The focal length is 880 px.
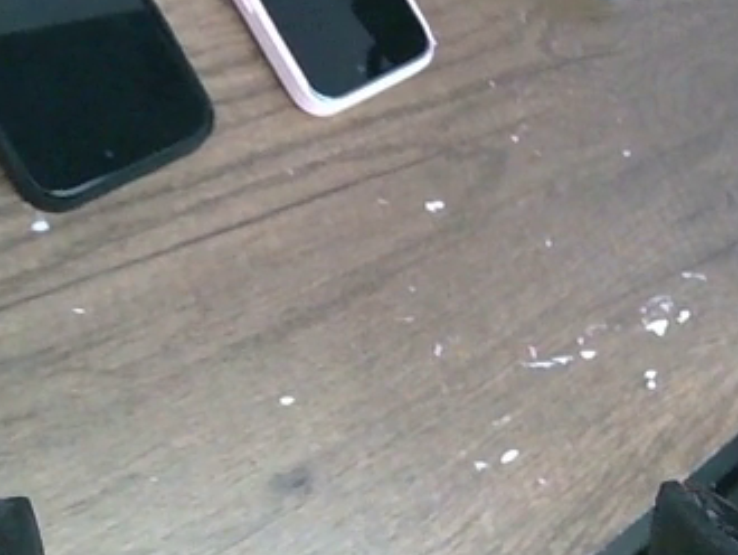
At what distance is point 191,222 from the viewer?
307 millimetres

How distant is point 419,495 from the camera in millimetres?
329

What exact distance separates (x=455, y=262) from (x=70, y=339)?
159 mm

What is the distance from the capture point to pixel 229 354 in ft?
0.995

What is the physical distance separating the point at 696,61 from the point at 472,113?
174mm

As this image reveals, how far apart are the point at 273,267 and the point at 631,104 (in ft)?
0.752

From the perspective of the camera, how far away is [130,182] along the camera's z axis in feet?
0.970

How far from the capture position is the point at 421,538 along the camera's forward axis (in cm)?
32.6

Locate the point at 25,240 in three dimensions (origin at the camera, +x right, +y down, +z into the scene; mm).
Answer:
(-110, -12, 276)

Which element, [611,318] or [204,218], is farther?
[611,318]

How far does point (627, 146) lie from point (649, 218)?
0.123ft

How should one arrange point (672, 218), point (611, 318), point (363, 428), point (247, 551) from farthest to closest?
point (672, 218) > point (611, 318) > point (363, 428) > point (247, 551)

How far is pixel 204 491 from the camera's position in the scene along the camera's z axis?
28.8cm

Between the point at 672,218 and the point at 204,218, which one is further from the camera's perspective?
the point at 672,218

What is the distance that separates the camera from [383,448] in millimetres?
326

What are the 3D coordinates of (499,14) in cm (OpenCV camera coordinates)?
(6.3, -12.6, 41.5)

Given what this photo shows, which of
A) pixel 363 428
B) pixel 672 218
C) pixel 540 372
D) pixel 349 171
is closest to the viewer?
pixel 363 428

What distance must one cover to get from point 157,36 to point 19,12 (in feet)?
0.155

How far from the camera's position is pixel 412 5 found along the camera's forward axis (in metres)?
0.371

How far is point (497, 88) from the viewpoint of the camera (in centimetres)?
40.2

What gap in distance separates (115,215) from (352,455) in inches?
4.68

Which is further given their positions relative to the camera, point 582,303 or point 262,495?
point 582,303

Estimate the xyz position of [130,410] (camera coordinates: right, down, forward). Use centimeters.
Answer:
(-7.6, 4.2, 28.1)
